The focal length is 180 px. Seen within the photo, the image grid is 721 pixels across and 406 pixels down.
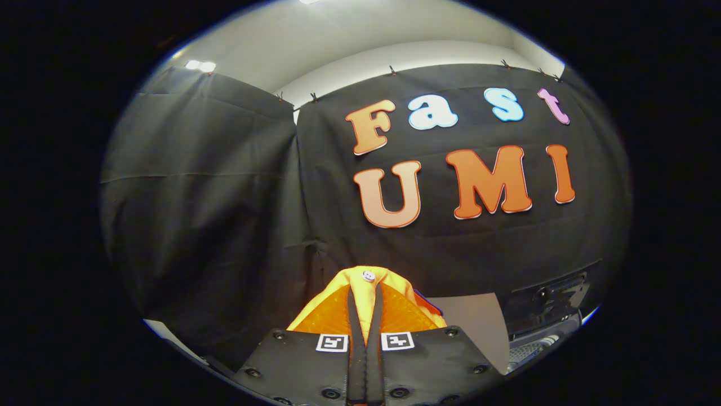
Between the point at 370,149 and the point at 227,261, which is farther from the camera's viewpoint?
the point at 370,149

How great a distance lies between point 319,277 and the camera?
835 millimetres

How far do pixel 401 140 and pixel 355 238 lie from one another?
583mm

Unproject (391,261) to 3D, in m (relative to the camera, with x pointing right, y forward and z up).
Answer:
(0.124, 0.818, -0.300)

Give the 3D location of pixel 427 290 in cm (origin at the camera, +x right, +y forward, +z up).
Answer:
(29.8, 75.2, -46.6)

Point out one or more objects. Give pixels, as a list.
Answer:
- pale grey panel [476, 324]

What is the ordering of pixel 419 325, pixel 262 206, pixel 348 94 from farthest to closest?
pixel 348 94 > pixel 262 206 > pixel 419 325

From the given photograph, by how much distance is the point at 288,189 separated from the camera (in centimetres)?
78.1

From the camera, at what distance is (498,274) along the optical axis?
0.610 m

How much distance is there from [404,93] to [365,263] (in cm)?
104.5

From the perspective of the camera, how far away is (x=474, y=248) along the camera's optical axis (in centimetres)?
66.4

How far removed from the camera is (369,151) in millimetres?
832

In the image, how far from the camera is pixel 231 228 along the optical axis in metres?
0.490

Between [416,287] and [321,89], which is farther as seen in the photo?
[321,89]

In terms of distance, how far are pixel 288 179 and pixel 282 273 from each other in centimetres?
49.1

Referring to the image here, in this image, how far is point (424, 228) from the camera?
0.748 m

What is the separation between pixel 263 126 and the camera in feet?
2.121

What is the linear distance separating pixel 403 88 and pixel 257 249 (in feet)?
3.673
